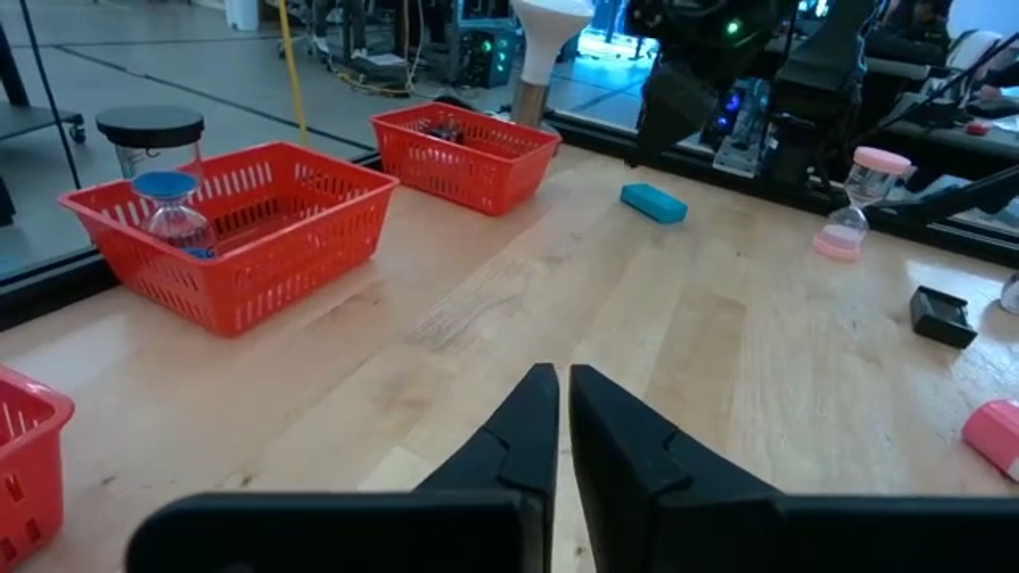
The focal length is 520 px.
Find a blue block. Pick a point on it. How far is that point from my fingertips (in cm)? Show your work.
Where the fingertips would meet: pixel (561, 382), depth ≈ 11.0 cm
Blue block: pixel (656, 204), depth ≈ 50.6 cm
Forward = object depth − fingertip depth = 50.6 − 11.0 = 39.6 cm
Right of the fingertips ≈ 13.0 cm
Down from the fingertips ≈ -10.5 cm
Straight-line distance = √(forward² + right² + down²) = √(39.6² + 13.0² + (-10.5)²) = 43.0 cm
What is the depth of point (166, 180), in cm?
27.1
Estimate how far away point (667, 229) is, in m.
0.494
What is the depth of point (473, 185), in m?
0.449
